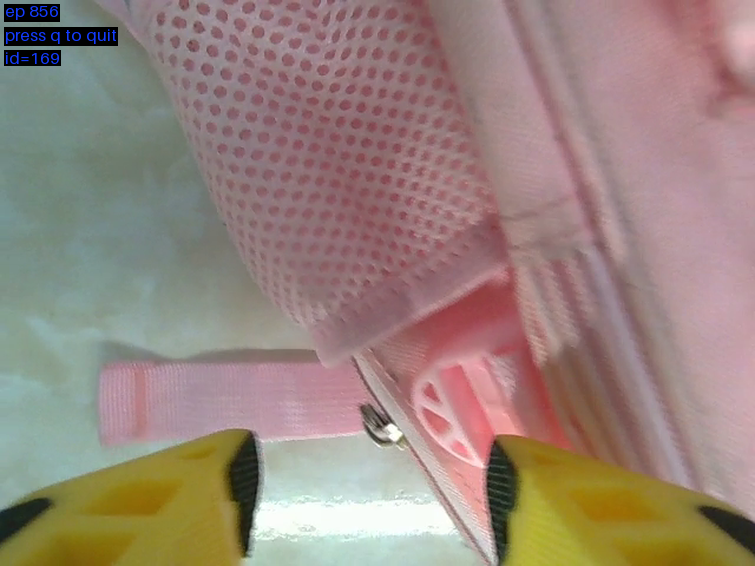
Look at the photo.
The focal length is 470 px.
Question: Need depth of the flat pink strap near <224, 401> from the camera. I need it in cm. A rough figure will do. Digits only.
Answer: 15

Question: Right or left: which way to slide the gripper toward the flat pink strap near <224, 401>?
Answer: left

